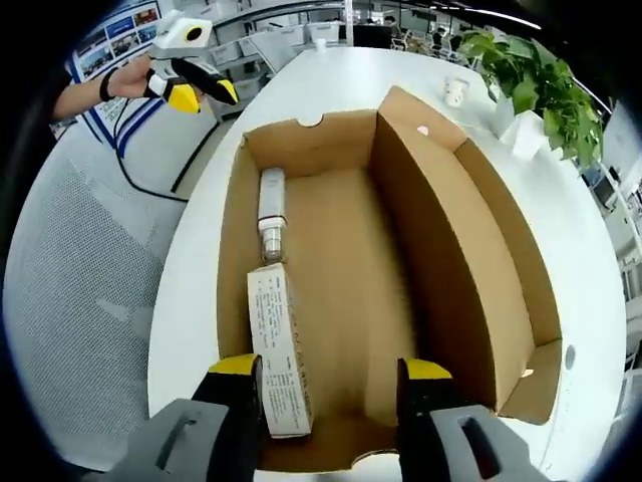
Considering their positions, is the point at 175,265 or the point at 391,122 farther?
the point at 175,265

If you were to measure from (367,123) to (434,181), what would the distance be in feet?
0.368

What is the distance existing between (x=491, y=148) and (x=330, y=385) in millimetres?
503

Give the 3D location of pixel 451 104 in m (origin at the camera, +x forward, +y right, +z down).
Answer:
(0.379, 0.322, -0.406)

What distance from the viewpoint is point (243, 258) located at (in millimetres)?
163

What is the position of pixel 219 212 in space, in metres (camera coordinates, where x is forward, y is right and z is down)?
(0.256, -0.150, -0.063)

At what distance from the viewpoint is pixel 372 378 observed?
16.5cm

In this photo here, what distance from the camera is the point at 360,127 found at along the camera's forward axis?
0.673 feet

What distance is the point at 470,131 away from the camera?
328 millimetres

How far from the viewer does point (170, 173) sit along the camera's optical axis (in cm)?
134.4

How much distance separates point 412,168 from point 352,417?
22.3 centimetres

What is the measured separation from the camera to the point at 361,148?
9.20 inches

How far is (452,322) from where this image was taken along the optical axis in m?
0.134

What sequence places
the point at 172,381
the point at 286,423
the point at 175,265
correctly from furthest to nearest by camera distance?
the point at 175,265 > the point at 172,381 > the point at 286,423

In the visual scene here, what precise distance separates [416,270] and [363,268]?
5.3 centimetres

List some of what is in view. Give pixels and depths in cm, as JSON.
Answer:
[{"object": "box", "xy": [346, 271], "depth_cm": 20.8}, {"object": "white tube", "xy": [271, 206], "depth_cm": 21.2}, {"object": "printed paper leaflet", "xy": [278, 362], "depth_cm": 11.4}]

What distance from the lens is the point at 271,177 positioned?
232mm

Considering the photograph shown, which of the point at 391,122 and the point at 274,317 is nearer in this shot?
the point at 274,317
